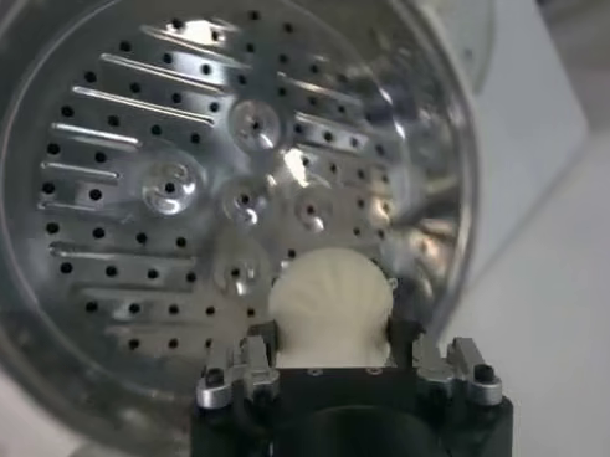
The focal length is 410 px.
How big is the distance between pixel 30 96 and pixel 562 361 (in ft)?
1.653

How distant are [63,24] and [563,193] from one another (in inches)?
25.37

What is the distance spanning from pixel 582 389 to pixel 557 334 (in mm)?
72

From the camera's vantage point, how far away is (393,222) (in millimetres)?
326

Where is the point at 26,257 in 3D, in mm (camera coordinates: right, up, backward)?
(-156, -16, -234)

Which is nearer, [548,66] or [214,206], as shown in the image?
[214,206]

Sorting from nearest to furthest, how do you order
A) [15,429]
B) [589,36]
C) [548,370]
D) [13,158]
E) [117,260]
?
[15,429]
[13,158]
[117,260]
[548,370]
[589,36]

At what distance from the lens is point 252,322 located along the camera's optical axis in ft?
0.964

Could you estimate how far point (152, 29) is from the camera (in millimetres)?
257

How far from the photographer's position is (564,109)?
609 millimetres

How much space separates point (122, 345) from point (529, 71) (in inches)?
24.35

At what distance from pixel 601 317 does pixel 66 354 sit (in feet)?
1.626

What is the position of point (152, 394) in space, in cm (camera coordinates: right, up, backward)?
(-9.7, -10.6, -26.4)

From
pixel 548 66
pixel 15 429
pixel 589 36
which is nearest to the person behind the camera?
pixel 15 429

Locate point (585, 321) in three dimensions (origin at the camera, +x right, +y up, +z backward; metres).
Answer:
(0.307, -0.101, -0.436)

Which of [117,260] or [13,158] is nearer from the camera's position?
[13,158]

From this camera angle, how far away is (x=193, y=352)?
0.277 metres

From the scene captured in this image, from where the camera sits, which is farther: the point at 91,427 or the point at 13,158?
the point at 13,158

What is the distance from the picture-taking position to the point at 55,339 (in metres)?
0.238

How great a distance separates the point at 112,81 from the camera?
0.819ft

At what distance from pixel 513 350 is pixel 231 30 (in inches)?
17.13

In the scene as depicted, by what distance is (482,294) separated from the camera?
1.794 ft

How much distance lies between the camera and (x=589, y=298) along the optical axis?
1.495ft
